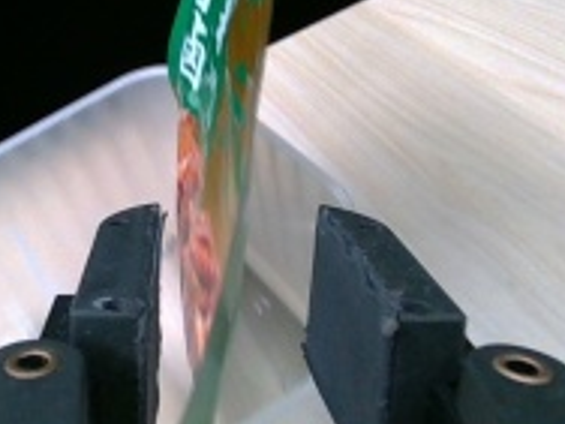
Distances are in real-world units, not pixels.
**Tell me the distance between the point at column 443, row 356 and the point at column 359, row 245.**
About 2.0 cm, straight-line.

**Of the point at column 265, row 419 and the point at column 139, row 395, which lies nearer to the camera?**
The point at column 139, row 395 is in front.

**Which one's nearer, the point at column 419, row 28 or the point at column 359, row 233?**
Looks like the point at column 359, row 233.

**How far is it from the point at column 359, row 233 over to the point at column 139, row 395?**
Somewhere around 3.9 cm.

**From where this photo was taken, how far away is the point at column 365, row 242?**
It's roughly 9.3 cm from the lens.

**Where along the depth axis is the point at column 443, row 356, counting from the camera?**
7.7 cm or so.

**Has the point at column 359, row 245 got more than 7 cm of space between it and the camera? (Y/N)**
Y

